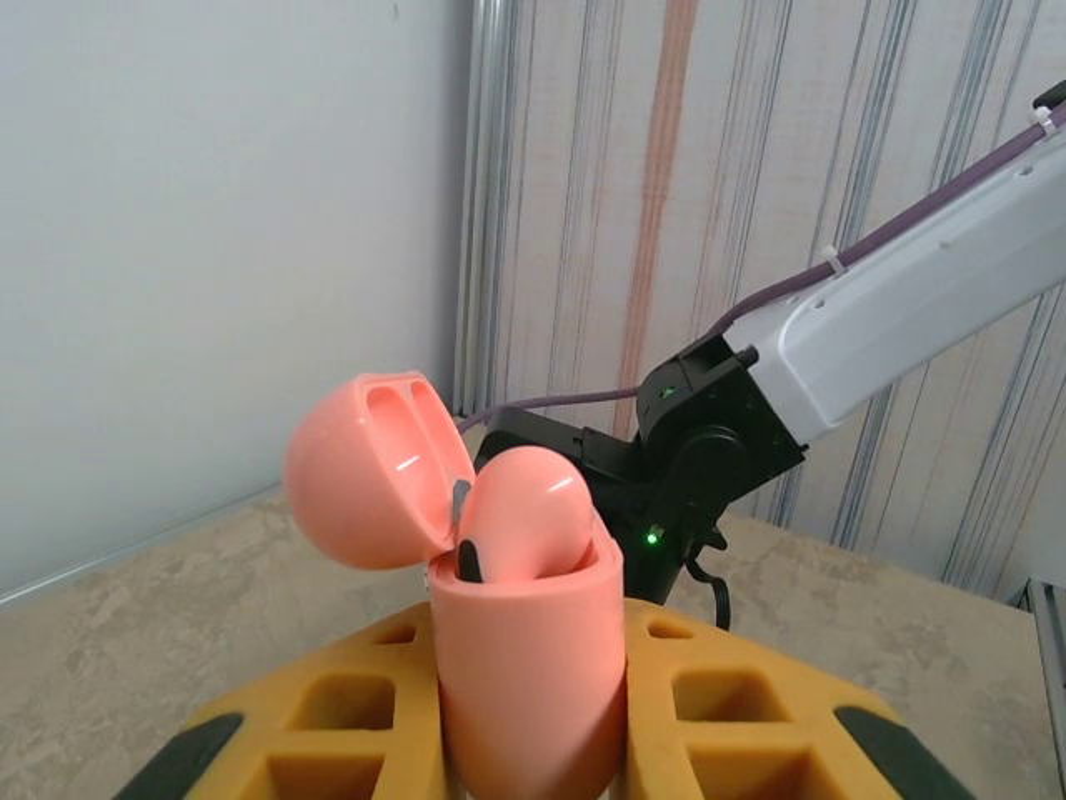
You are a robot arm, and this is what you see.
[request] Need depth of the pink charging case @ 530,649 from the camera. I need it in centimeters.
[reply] 6cm
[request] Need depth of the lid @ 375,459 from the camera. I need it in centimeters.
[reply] 7cm
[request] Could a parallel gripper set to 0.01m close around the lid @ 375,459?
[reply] No
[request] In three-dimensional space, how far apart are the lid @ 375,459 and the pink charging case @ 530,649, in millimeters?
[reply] 24mm
